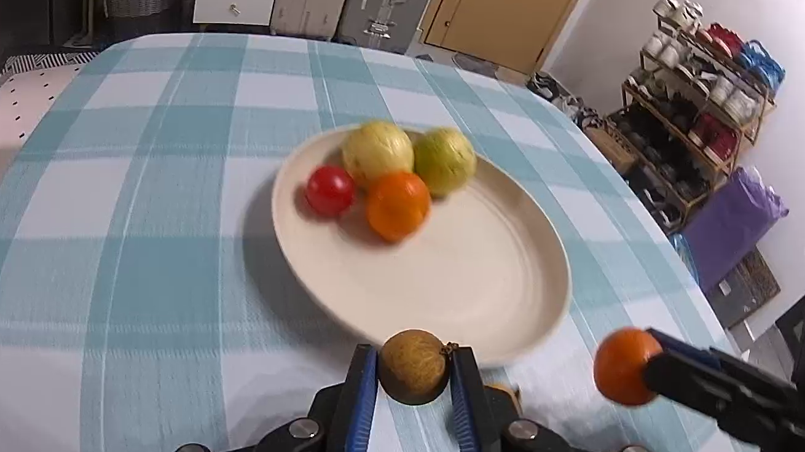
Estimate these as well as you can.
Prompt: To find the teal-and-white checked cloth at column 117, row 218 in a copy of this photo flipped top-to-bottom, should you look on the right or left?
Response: left

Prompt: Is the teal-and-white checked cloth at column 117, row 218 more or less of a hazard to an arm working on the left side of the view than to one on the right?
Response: more

